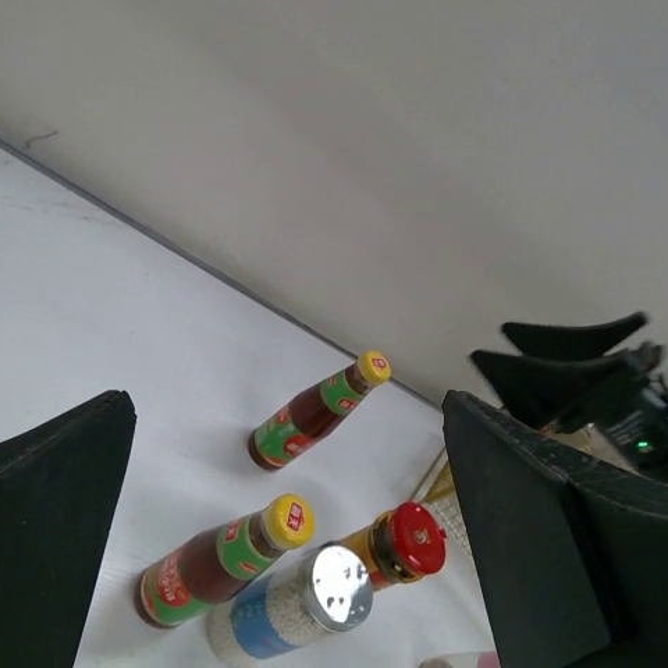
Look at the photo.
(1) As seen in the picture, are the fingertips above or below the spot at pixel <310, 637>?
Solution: above
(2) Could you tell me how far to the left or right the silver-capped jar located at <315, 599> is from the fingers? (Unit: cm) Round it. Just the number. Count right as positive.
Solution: 1
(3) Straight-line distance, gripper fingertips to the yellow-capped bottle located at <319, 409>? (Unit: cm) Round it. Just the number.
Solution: 39
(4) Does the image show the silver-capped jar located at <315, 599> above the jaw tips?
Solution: no
